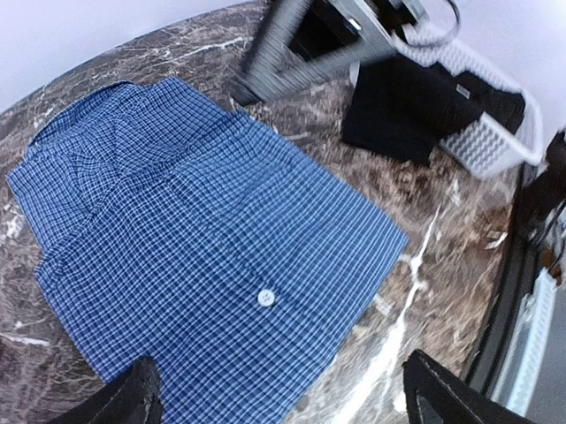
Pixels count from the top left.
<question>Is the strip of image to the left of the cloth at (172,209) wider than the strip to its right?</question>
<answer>No.</answer>
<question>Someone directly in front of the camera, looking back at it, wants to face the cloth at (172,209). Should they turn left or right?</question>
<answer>Right.</answer>
